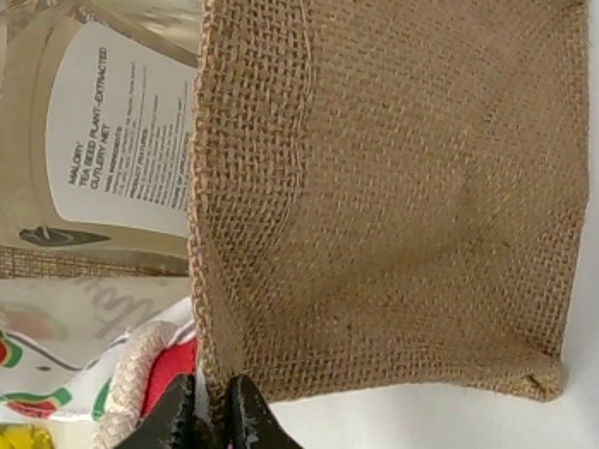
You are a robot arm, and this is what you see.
* **point (375, 393) / point (598, 256) distance (mm):** 96
* **farther of point (193, 189) and point (335, 131):** point (335, 131)
* **lens-to-point (345, 431) distance (mm):** 272
* **nearer the camera, point (598, 256) or point (206, 405):** point (206, 405)
* **point (536, 388) distance from viewpoint (mm):** 217
